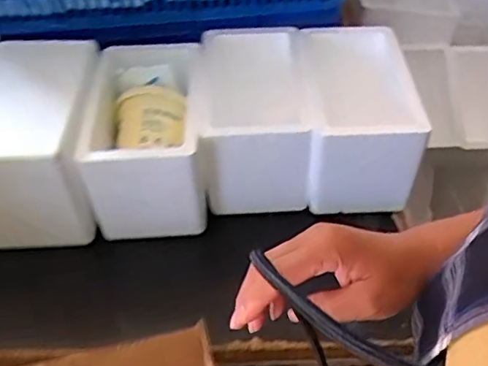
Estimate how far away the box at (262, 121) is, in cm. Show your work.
Edge pixels: (252, 29), (258, 213)
Physical size ≈ 27.2 cm
Apparent size = √((258 − 252)² + (213 − 29)²) = 184 px
Focal length ≈ 540 px
Distance = focal length × physical size ÷ apparent size = 540 × 27.2 ÷ 184 = 79.8 cm
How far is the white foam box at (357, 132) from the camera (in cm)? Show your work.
Edge pixels: (362, 26), (362, 213)
Physical size ≈ 27.3 cm
Apparent size = 213 − 26 = 187 px
Distance = focal length × physical size ÷ apparent size = 540 × 27.3 ÷ 187 = 78.8 cm
